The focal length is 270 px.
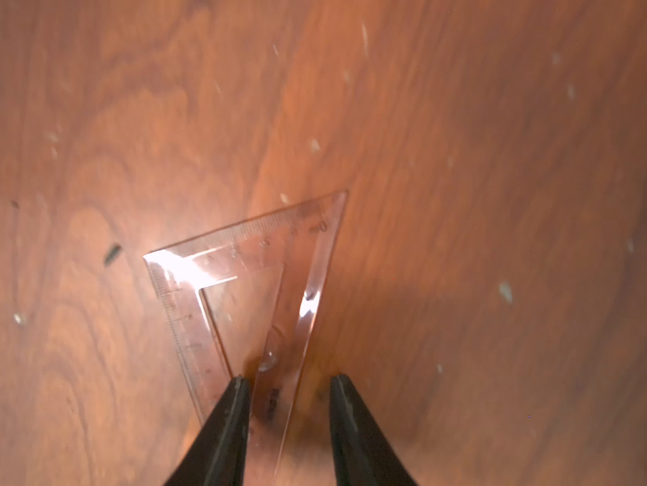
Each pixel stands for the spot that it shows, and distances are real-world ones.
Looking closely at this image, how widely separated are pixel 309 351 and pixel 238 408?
0.028m

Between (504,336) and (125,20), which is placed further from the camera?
(504,336)

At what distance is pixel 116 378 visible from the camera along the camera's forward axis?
3.65 inches

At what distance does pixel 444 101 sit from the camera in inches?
3.35

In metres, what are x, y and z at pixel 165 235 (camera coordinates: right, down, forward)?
(-0.053, -0.002, 0.086)

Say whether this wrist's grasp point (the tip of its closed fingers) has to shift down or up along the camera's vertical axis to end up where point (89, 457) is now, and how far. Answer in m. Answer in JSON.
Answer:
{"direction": "down", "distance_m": 0.029}

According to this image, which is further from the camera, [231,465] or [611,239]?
[611,239]

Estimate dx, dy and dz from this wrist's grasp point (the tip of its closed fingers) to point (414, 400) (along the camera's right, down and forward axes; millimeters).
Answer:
(41, 1, 4)

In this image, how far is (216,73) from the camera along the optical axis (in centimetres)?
8.0

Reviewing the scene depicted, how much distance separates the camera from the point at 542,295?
3.77 inches

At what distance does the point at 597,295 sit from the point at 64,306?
180 millimetres

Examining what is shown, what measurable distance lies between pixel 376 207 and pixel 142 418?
0.111 meters

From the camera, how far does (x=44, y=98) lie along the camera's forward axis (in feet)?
0.256

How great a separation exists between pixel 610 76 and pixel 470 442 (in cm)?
11.5

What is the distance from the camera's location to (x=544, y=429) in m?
0.103

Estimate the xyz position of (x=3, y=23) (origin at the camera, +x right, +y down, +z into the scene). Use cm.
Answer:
(-10.1, -6.5, 7.4)

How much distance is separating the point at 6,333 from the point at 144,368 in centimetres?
5.3

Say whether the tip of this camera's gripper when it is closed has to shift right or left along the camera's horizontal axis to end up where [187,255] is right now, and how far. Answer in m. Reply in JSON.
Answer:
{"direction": "left", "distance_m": 0.036}

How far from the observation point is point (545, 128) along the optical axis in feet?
0.289

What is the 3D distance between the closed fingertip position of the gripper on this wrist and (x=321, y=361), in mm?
15

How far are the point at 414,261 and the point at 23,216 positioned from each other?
0.438 ft

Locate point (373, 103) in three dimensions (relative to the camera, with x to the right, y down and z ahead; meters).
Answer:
(0.014, -0.039, 0.084)

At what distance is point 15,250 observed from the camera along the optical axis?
8.4cm

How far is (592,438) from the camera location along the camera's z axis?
4.12 inches
